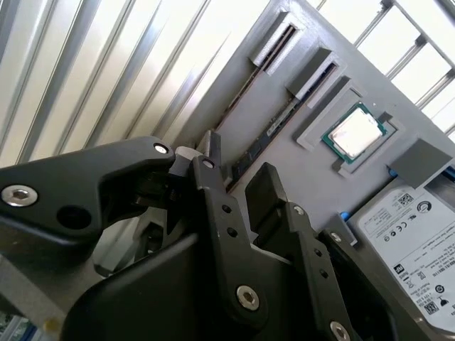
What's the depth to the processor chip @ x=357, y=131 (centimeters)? 21.0 cm
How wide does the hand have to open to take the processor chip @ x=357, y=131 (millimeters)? 36 mm
